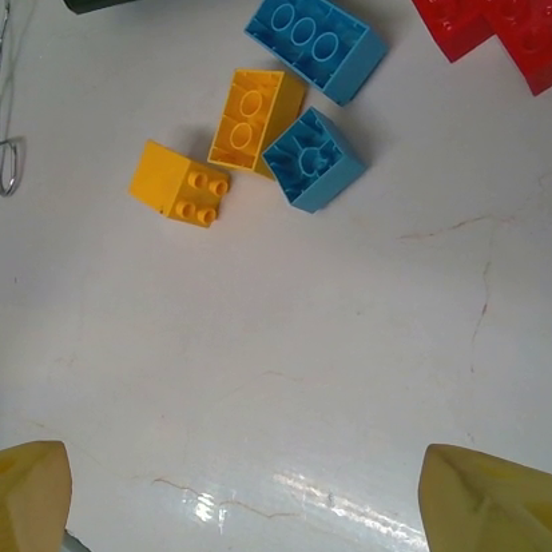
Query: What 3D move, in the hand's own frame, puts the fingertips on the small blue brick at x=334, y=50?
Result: Right: 39 mm, then up: 60 mm, then forward: 177 mm
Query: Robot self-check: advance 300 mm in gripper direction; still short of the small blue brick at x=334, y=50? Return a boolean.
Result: False
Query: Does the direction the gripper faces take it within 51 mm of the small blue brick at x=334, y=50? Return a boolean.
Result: False
